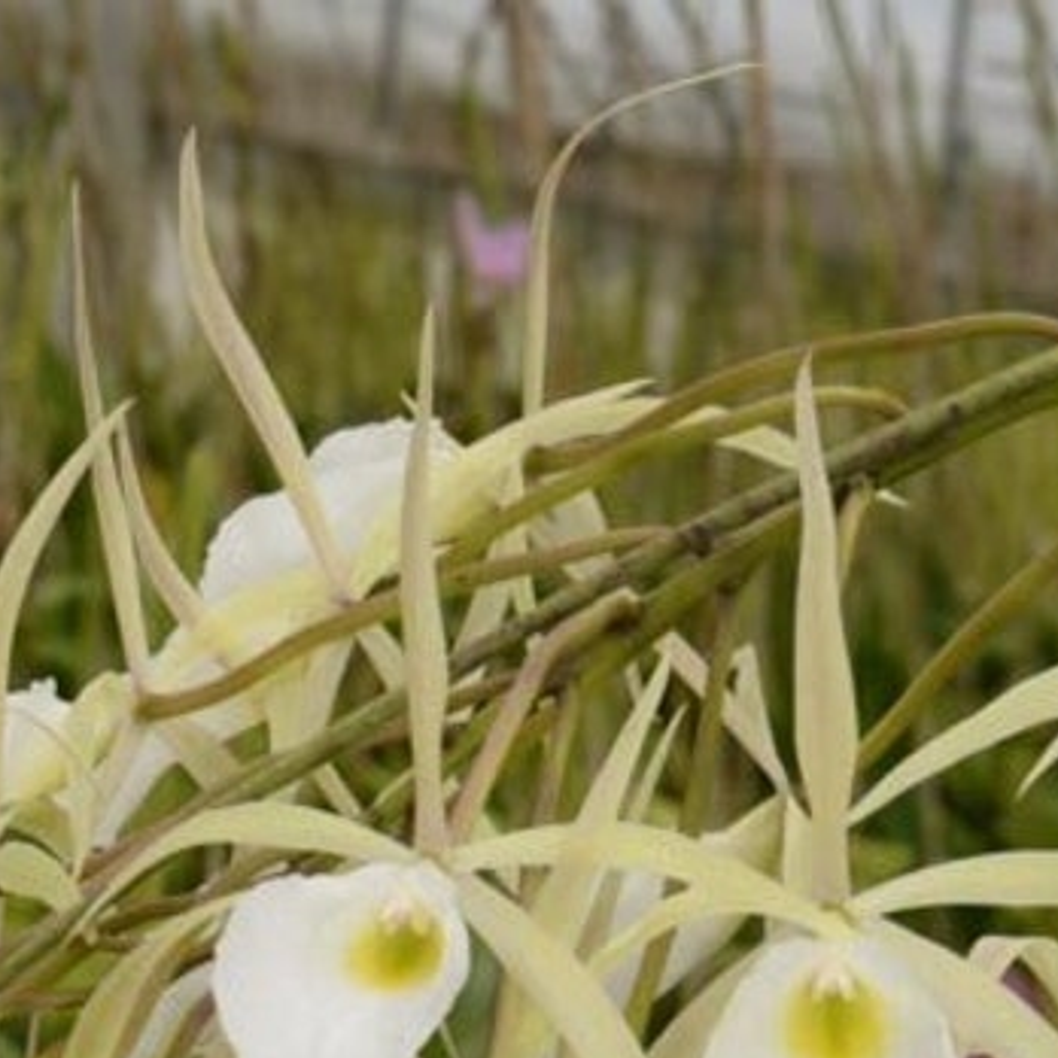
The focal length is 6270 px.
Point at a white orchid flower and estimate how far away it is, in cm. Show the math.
Position in the image: (266, 591)
Opposite edges: (98, 837), (396, 421)
Apparent size = √((396 − 98)² + (837 − 421)²) = 512 px
Real size ≈ 6.3 cm
Distance = focal length × real size ÷ apparent size = 6270 × 6.3 ÷ 512 = 77.2 cm
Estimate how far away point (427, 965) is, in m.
0.673
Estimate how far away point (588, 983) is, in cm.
69.1
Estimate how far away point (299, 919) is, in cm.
67.5
